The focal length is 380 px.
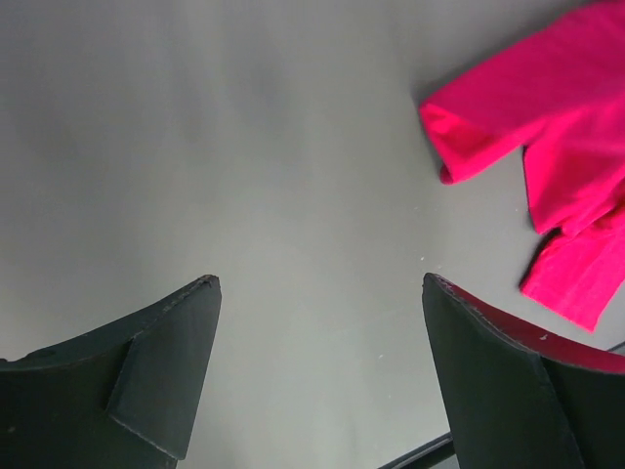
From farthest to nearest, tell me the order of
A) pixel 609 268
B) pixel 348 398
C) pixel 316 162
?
pixel 609 268 > pixel 348 398 > pixel 316 162

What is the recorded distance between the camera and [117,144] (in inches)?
7.73

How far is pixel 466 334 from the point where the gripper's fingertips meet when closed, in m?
0.061

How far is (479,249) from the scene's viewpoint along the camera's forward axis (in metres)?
0.327

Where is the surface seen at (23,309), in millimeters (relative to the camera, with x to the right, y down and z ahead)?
(-161, 41, 207)

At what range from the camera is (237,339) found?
267mm

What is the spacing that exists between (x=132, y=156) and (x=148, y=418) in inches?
5.97

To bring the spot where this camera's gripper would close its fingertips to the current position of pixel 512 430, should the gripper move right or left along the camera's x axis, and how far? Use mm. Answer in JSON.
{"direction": "right", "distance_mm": 40}

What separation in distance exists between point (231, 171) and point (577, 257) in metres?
0.353

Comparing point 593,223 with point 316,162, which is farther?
point 593,223

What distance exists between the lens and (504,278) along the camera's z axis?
35.4cm

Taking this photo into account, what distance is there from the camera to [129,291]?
226 millimetres

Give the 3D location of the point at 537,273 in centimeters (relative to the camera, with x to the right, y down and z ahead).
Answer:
(21.0, 3.6, 36.1)

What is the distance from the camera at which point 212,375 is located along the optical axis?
0.269 meters

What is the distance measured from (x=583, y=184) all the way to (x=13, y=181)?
15.08 inches

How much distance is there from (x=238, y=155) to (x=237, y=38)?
6.2 centimetres

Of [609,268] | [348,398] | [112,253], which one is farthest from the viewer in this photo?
[609,268]

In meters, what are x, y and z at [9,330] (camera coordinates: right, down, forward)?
(-0.170, 0.053, 0.208)

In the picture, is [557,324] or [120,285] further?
[557,324]

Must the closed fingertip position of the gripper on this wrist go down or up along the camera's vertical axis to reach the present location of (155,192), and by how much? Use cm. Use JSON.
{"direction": "up", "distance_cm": 4.3}

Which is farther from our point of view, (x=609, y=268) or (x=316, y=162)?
(x=609, y=268)

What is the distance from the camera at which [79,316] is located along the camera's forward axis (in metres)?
0.220

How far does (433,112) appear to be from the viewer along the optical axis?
25.0 cm

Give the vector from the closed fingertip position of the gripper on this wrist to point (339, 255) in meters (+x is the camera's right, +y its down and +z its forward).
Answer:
(0.015, -0.005, 0.124)

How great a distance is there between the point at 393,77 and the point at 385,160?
53 millimetres

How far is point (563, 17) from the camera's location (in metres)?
0.266

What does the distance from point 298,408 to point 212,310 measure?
0.682ft
